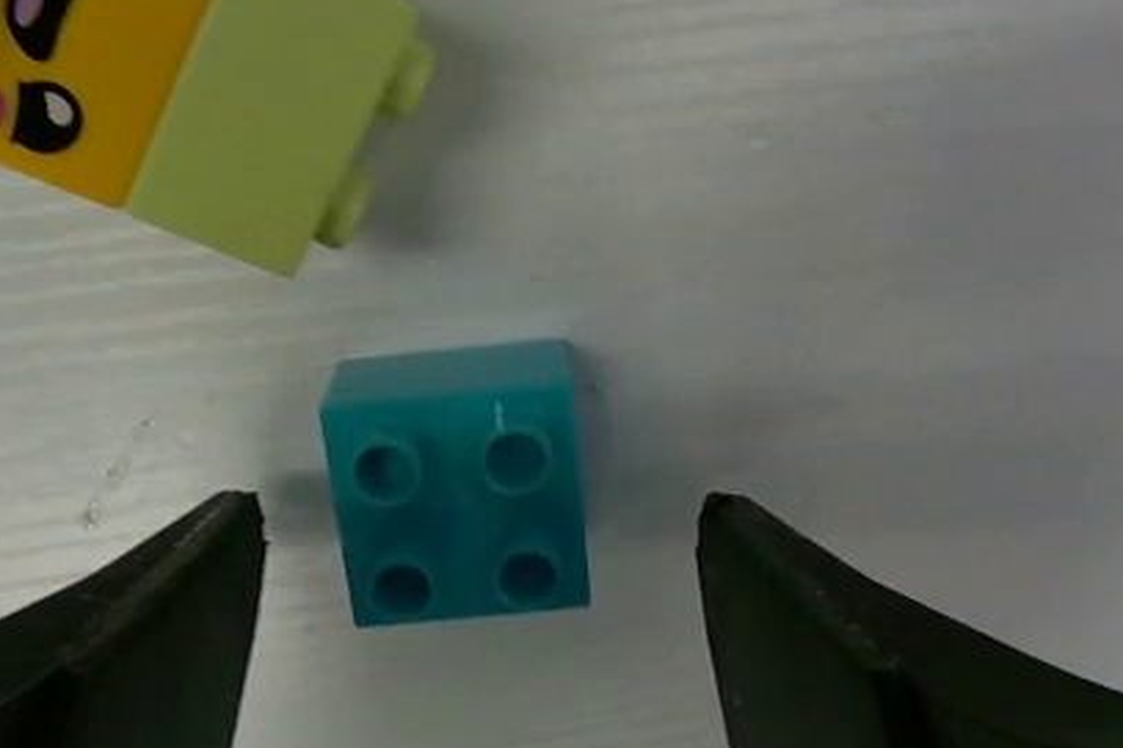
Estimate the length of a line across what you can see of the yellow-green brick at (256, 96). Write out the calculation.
True span ≈ 1.9 cm
Edges: (186, 65), (360, 142)
Apparent span = √((360 − 186)² + (142 − 65)²) = 190 px
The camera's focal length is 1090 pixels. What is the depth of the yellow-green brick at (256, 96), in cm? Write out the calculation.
Distance from the camera = focal length × true span / apparent span = 1090 × 1.9 / 190 = 10.9 cm
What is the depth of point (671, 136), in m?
0.140
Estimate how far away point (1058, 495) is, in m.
0.155
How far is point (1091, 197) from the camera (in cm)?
14.2
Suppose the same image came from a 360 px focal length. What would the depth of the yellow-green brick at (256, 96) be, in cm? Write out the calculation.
Distance from the camera = focal length × true span / apparent span = 360 × 1.9 / 190 = 3.6 cm
